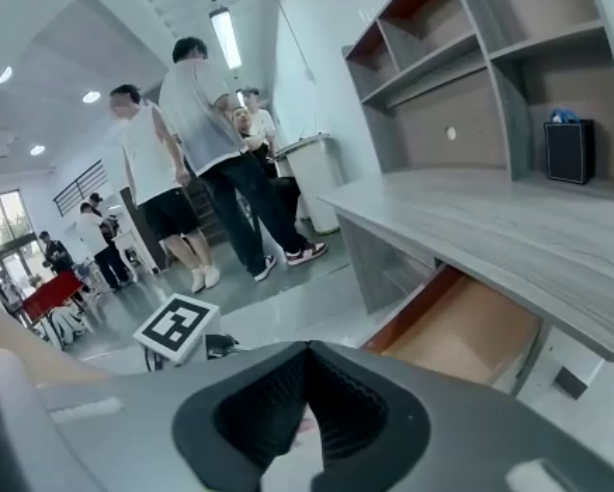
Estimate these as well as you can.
For this image, determine the depth of point (367, 345). Report lengths in inches. Return JSON.
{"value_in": 13.3}
How far back from the lens is point (152, 279) in inches? Return JSON.
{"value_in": 102.6}
Tell me which of the drawer located at (467, 331) and point (396, 264) sits nearer to the lens. Return JSON.
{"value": "drawer located at (467, 331)"}
